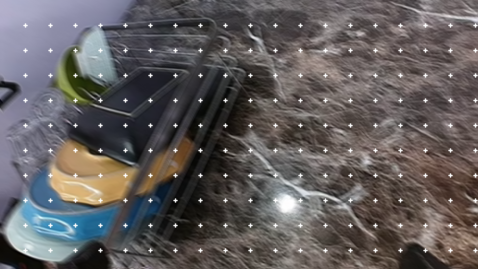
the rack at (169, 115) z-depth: 328 mm
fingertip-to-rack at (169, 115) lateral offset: left 85 mm
